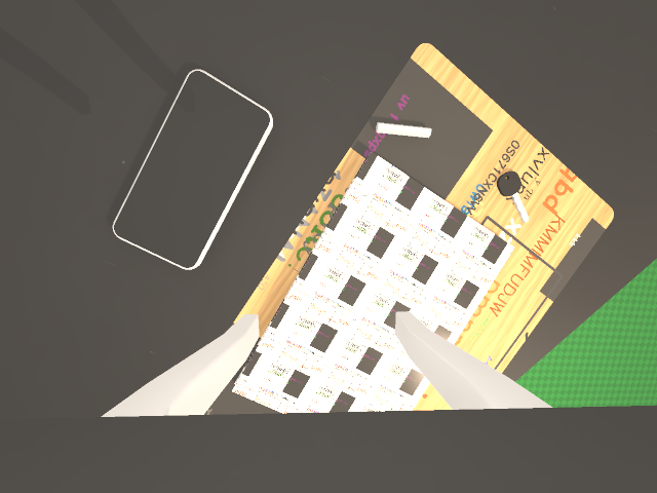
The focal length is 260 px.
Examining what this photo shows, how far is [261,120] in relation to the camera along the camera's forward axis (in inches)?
8.22

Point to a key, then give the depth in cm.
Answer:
(512,190), 24.9 cm

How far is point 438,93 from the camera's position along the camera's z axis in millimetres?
231

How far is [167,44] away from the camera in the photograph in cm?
20.1

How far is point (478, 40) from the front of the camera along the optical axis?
0.754 ft

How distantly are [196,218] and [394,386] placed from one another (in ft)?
0.79

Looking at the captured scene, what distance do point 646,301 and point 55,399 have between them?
1.84 meters

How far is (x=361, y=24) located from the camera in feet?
0.71

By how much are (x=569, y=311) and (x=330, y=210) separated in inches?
11.19

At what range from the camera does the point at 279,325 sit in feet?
0.75

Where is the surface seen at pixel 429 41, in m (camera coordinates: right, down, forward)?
(0.089, -0.180, 0.225)

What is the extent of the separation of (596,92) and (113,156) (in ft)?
1.46

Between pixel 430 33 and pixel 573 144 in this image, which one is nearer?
pixel 430 33

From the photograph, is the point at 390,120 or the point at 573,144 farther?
the point at 573,144

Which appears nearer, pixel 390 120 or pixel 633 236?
pixel 390 120

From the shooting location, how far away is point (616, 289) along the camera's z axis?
0.28 metres

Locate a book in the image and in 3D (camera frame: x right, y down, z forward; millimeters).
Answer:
(360,296), at (30, 46, 235)

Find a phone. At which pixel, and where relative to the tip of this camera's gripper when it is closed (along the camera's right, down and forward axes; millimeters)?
(193, 171), offset (-109, -97, 92)

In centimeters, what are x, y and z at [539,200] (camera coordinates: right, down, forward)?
(21.2, -4.6, 25.7)

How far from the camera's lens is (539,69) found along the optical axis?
0.787 feet
